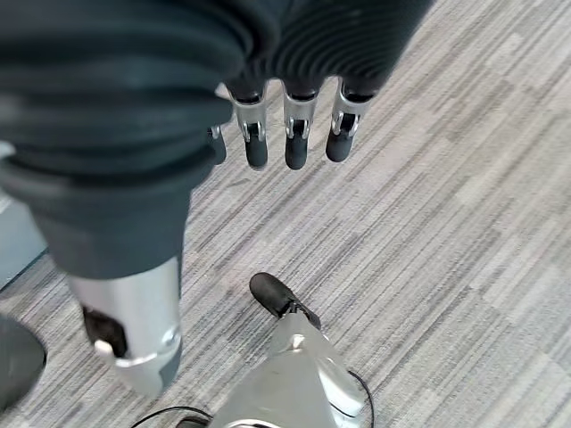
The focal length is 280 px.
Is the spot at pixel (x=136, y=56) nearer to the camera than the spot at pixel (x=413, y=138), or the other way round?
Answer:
the spot at pixel (x=136, y=56)
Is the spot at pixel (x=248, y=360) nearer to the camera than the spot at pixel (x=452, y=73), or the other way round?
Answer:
the spot at pixel (x=248, y=360)
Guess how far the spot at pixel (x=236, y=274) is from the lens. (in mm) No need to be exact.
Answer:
632 millimeters
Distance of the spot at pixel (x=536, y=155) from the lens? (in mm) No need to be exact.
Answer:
644 millimeters
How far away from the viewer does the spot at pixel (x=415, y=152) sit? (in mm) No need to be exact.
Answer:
661 millimeters
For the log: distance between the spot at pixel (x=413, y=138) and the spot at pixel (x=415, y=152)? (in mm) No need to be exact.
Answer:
36 millimeters
